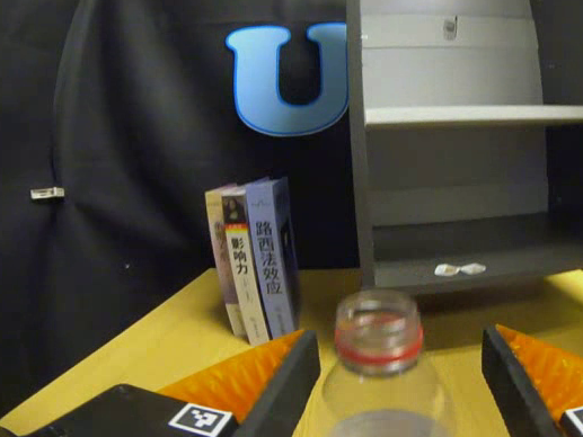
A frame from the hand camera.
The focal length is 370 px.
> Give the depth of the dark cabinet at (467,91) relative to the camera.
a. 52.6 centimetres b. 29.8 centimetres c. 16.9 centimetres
a.
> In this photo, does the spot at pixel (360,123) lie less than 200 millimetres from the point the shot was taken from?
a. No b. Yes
a.
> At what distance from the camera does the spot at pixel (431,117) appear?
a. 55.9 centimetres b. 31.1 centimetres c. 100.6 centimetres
b.
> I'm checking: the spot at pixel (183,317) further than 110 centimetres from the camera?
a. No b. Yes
a.
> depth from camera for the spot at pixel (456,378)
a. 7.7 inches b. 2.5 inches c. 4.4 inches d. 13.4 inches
d.
